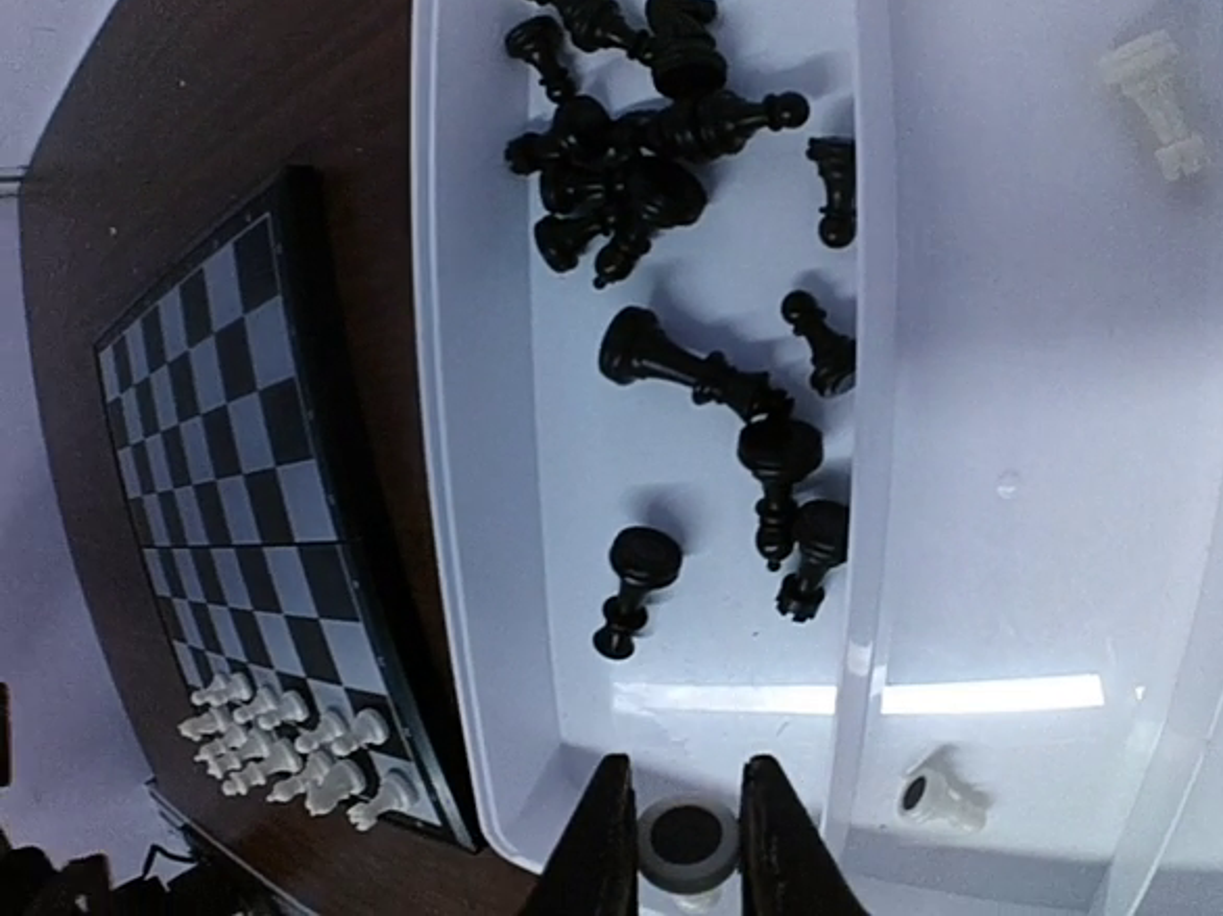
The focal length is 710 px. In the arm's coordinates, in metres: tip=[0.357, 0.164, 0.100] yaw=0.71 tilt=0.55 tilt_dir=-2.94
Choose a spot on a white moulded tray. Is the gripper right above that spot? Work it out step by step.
White moulded tray: at (1059, 430)
Going straight down, the gripper lands at: (689, 789)
Offset right in the image ≈ 0.046 m
Offset up in the image ≈ 0.041 m
Image right, in the arm's axes = (cos(yaw), sin(yaw)) = (cos(0.71), sin(0.71)) = (0.758, 0.652)
Image up, in the arm's axes = (-sin(yaw), cos(yaw)) = (-0.652, 0.758)
Move = offset right × image right + offset up × image up = 0.046 × (0.758, 0.652) + 0.041 × (-0.652, 0.758) = (0.008, 0.061) m
Target = tip + move = (0.357, 0.164) + (0.008, 0.061) = (0.365, 0.225) m
Length of the move = √(0.008² + 0.061²) = 0.062 m
Lined up (within 0.02 m)? 0.062 ≥ 0.02, so no
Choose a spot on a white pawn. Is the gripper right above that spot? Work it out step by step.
White pawn: at (397, 796)
Going straight down, the gripper lands at: (689, 789)
Offset right in the image ≈ -0.174 m
Offset up in the image ≈ -0.127 m
Image right, in the arm's axes = (cos(yaw), sin(yaw)) = (cos(0.71), sin(0.71)) = (0.758, 0.652)
Image up, in the arm's axes = (-sin(yaw), cos(yaw)) = (-0.652, 0.758)
Move = offset right × image right + offset up × image up = -0.174 × (0.758, 0.652) + (-0.127) × (-0.652, 0.758) = (-0.049, -0.210) m
Target = tip + move = (0.357, 0.164) + (-0.049, -0.210) = (0.308, -0.046) m
Length of the move = √((-0.049)² + (-0.210)²) = 0.216 m
Lined up (within 0.02 m)? 0.216 ≥ 0.02, so no
